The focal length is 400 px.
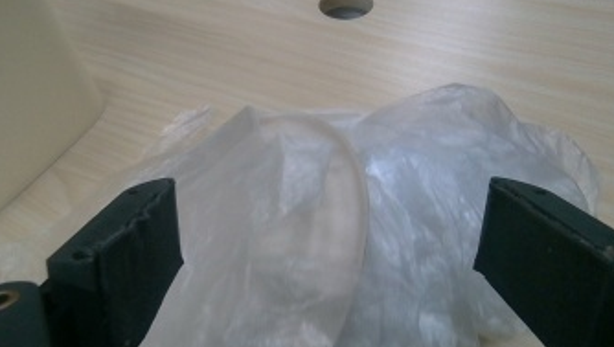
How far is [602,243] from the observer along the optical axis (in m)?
0.069

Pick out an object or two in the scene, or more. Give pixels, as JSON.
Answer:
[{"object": "bag", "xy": [344, 243]}]

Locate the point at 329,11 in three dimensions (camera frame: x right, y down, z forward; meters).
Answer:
(0.022, -0.155, 0.381)

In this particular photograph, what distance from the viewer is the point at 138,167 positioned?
0.268 metres

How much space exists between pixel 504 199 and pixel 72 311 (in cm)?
8.8

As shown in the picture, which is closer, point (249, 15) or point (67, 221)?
point (67, 221)

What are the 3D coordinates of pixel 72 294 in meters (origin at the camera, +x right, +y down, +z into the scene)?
(-0.038, 0.020, 0.064)

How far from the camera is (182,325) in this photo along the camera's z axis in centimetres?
19.6

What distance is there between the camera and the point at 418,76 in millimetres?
307

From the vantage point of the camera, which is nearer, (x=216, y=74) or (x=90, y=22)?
(x=216, y=74)

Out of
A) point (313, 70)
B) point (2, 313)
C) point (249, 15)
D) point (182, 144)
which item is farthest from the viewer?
point (249, 15)

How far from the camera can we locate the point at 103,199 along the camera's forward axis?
0.255m

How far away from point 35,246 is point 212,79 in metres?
0.170

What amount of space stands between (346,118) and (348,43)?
8.6cm

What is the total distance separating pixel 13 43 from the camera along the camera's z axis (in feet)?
0.722

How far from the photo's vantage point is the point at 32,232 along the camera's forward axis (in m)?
0.243

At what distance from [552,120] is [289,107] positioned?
0.594ft

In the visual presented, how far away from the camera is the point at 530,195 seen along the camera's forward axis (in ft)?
0.282
